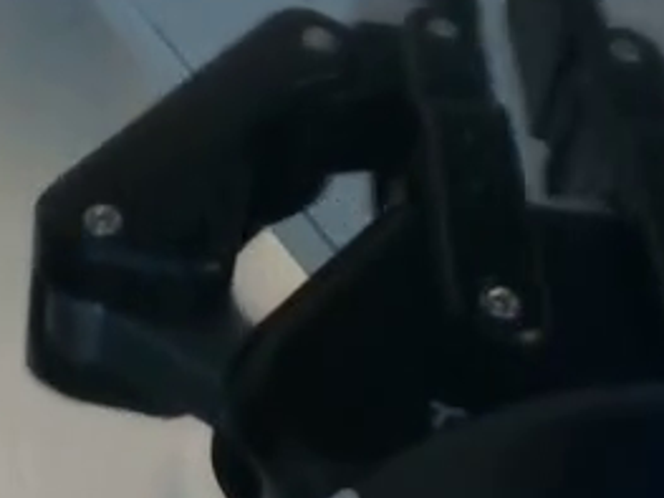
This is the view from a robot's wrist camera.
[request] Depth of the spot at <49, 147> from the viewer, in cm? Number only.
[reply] 65.7
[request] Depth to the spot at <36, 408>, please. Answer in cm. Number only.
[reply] 77.8
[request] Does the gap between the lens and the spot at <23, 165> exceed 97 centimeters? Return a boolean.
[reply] False
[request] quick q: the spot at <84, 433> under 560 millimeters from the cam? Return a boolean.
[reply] False
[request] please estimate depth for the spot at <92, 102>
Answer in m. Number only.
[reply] 0.649
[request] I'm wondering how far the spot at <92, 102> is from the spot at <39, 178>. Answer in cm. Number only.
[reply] 4.4
